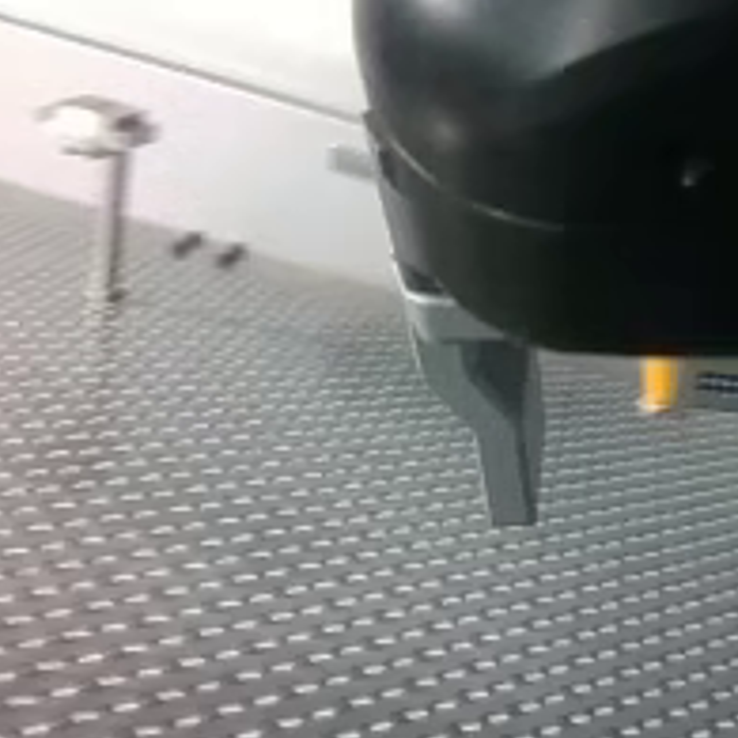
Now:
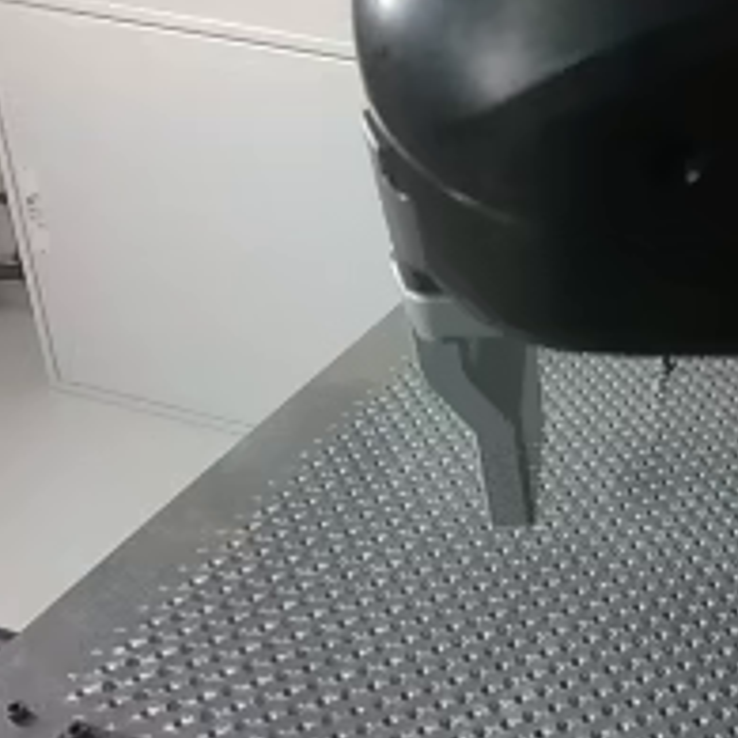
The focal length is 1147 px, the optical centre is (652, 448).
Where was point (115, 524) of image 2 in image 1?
out of view
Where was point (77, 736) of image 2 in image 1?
out of view
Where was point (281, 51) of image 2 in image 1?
out of view
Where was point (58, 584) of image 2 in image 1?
out of view
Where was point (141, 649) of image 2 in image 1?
out of view
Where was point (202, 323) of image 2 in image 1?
out of view
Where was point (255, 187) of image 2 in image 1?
out of view
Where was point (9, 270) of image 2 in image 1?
out of view
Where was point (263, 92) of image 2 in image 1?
out of view
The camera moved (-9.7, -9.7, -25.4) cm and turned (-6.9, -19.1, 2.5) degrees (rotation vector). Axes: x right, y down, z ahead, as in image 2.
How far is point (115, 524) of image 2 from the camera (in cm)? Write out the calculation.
In image 1: out of view, so can't triangulate
Depth ≈ 192.4 cm
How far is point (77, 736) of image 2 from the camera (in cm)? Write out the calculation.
In image 1: out of view, so can't triangulate
Depth ≈ 59.1 cm
